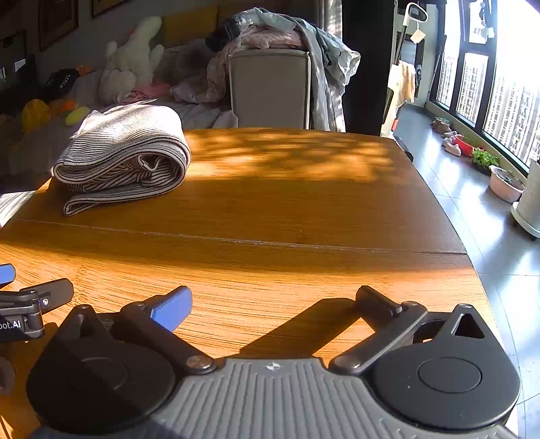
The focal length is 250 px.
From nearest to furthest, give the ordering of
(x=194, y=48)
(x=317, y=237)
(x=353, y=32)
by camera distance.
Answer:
1. (x=317, y=237)
2. (x=353, y=32)
3. (x=194, y=48)

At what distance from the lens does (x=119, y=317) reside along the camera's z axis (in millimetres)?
75

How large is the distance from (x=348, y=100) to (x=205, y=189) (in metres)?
1.08

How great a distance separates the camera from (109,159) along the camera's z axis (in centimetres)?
21.3

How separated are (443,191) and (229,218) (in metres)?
1.51

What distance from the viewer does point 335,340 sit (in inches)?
5.18

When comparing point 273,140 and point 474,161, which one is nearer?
point 273,140

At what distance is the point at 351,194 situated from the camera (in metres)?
0.24

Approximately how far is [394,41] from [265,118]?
87.2cm

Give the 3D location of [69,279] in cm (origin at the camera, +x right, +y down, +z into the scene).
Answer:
(-17.2, 4.2, 15.7)

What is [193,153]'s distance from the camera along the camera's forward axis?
324 mm

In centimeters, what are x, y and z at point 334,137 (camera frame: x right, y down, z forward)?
(9.5, -14.0, 36.2)

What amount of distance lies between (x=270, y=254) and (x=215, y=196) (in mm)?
95

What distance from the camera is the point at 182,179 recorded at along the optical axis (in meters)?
0.24

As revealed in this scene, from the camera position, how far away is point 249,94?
682mm

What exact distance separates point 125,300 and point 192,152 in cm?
23.4

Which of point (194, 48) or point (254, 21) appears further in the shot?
point (194, 48)

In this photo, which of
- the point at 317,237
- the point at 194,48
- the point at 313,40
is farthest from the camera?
the point at 194,48

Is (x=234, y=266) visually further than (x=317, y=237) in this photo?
No

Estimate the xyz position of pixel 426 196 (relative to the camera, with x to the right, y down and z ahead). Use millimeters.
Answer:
(172, -36, 244)

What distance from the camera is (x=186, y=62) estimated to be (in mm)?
1053

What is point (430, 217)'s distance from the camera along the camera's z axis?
215 mm

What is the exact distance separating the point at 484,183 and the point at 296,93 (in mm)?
1683
